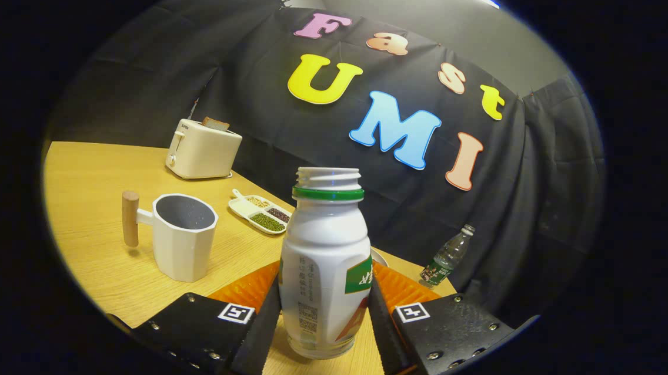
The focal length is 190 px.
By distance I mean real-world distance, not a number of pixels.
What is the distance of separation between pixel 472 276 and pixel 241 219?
39.73 inches

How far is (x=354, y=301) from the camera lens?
0.09 metres

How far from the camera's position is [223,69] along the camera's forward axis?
2.320 ft

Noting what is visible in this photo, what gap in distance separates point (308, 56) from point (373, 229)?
35.28 inches

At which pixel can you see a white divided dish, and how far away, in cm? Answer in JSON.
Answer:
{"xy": [260, 210], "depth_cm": 42.4}

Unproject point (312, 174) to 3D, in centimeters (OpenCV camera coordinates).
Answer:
(-1.1, -0.8, 9.4)

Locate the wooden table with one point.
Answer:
(93, 249)

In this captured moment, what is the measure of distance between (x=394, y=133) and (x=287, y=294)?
696 millimetres

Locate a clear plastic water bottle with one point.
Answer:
(447, 257)

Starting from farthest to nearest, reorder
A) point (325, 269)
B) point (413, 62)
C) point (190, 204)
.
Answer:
point (413, 62), point (190, 204), point (325, 269)

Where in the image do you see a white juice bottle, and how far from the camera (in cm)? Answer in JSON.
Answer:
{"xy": [324, 267], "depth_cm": 8.6}

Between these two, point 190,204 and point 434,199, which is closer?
point 190,204

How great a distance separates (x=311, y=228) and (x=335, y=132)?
2.153 feet

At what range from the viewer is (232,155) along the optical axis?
0.56 meters

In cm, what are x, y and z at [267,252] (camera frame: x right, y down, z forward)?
(-11.4, 13.0, 30.6)

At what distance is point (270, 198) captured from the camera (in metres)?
0.58

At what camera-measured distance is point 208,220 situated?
17.9 cm

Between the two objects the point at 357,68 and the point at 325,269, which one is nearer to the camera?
the point at 325,269

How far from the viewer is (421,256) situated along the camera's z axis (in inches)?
27.53

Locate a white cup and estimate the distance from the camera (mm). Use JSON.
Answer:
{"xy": [184, 235], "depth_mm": 133}

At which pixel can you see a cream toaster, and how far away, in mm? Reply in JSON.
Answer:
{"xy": [203, 148], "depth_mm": 430}

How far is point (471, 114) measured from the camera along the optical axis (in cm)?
61.9

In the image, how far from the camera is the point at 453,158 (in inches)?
25.67
